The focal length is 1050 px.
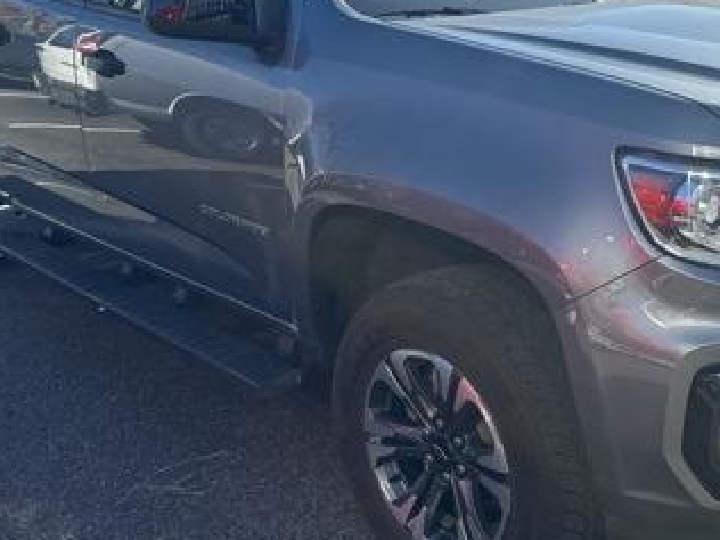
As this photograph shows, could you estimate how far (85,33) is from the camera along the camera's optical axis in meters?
3.79

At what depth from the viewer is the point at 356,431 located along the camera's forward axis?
9.44ft

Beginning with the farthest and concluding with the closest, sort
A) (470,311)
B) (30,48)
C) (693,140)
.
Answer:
(30,48)
(470,311)
(693,140)

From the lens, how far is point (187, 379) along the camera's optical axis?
4265 mm

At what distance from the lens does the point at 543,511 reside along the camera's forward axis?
233 centimetres

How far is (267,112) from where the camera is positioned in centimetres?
295

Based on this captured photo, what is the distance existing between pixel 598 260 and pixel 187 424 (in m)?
2.18

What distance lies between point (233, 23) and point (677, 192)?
1.42 metres

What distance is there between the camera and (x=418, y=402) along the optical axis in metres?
2.68

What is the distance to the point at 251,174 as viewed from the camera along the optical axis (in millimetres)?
3064

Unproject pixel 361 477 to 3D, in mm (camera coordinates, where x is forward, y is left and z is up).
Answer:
(2906, -9, -556)

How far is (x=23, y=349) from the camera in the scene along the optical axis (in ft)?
15.4

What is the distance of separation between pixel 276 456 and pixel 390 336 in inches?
45.1

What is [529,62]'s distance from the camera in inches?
92.2

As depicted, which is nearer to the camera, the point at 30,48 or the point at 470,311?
the point at 470,311

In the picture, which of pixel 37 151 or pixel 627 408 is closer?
pixel 627 408

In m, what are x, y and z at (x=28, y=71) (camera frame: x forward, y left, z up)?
(4.25, 1.28, 0.78)

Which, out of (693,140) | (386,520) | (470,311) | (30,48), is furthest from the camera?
(30,48)

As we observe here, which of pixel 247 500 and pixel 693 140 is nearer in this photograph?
pixel 693 140

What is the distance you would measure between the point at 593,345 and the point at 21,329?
3.42 metres

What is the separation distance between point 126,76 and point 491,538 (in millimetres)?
1949

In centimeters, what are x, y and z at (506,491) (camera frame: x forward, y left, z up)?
(245, -34, -51)

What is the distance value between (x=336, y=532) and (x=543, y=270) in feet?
4.32
